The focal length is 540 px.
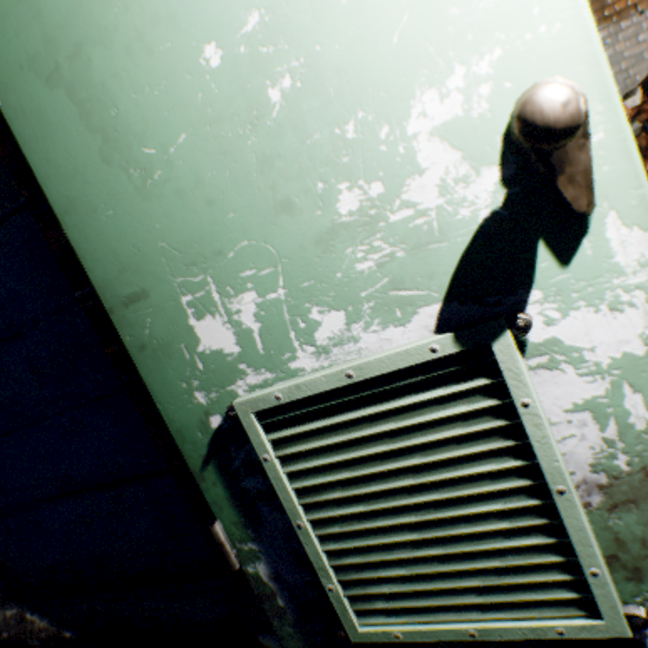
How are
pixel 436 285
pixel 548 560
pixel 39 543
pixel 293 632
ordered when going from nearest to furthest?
1. pixel 436 285
2. pixel 548 560
3. pixel 293 632
4. pixel 39 543

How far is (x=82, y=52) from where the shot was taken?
1.05m

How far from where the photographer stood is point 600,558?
95cm

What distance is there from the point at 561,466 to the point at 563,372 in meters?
0.16

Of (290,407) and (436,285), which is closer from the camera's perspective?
(436,285)

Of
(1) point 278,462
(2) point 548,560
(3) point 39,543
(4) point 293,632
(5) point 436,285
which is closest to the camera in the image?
(5) point 436,285

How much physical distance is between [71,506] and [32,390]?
0.50 meters

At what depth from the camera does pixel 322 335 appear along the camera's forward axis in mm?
1044

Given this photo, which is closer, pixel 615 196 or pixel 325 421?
pixel 615 196

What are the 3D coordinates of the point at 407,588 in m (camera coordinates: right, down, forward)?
(0.18, 0.57, 1.14)

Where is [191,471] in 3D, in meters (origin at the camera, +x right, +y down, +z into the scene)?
(-0.33, 0.36, 1.30)

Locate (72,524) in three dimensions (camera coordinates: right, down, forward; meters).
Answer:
(-1.02, 0.82, 2.12)

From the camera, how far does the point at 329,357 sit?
1.05m

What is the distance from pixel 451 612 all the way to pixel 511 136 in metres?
0.94

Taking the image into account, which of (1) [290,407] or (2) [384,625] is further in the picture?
(2) [384,625]

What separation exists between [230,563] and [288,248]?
82 cm

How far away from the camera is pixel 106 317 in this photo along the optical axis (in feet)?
4.22

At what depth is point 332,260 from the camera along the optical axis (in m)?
0.99

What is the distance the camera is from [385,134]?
2.90 ft

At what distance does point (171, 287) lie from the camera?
1145 mm

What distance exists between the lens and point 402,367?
968mm

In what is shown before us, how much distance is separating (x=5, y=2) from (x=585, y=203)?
1.16 meters

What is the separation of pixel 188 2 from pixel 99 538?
1.94 m
